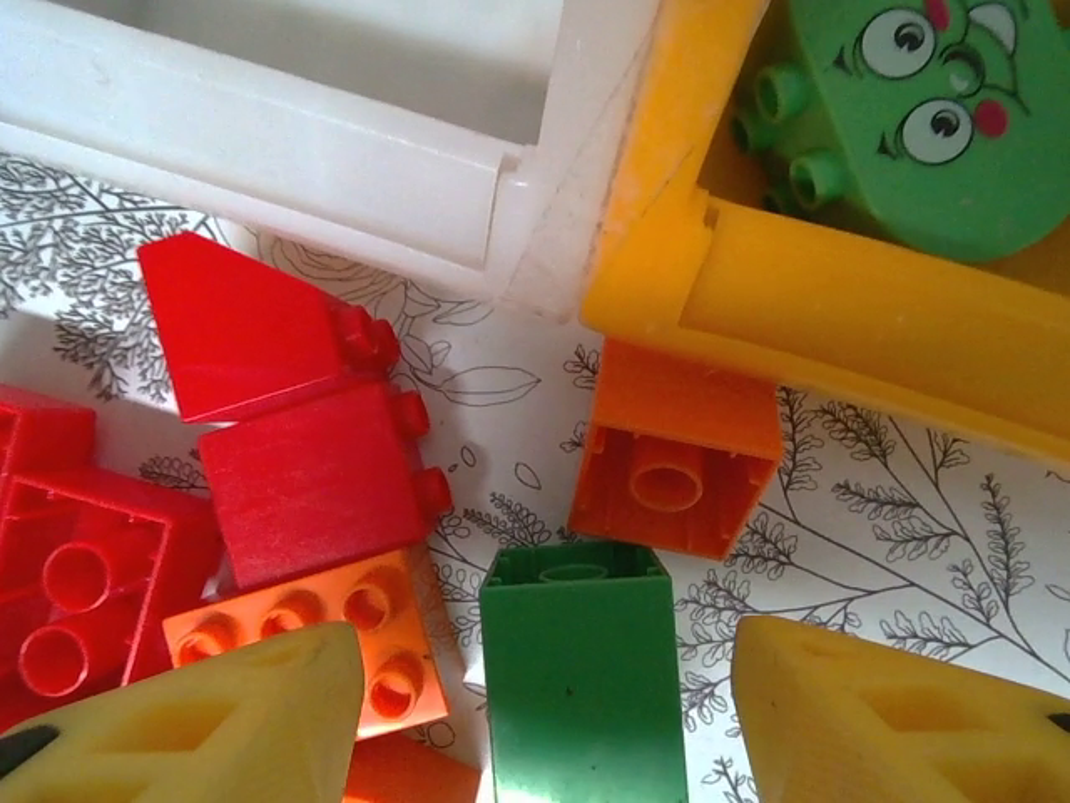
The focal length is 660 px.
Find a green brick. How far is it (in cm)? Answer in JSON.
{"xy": [582, 670], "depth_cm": 10.5}
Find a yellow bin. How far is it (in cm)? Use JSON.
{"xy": [803, 285], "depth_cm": 9.3}
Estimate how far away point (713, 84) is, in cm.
7.4
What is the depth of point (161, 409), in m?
0.141
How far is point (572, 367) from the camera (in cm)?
13.8
